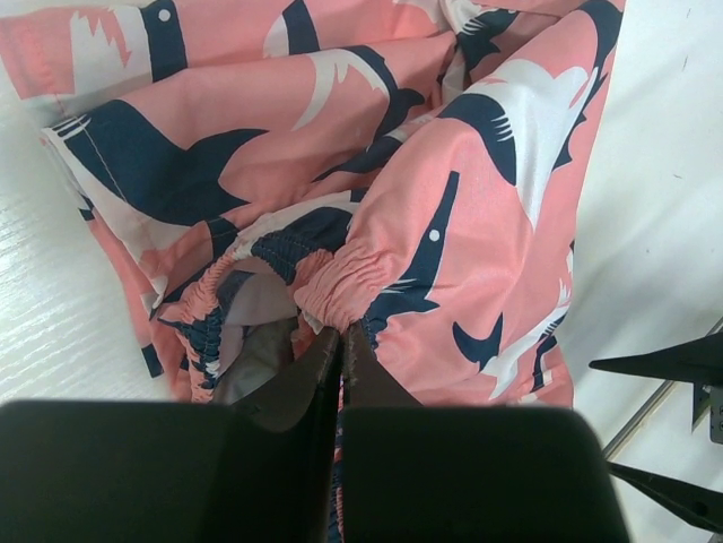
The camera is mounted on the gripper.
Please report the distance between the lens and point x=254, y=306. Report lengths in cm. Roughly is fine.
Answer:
17
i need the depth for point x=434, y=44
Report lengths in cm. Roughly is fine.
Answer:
22
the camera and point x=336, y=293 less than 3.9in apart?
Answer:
no
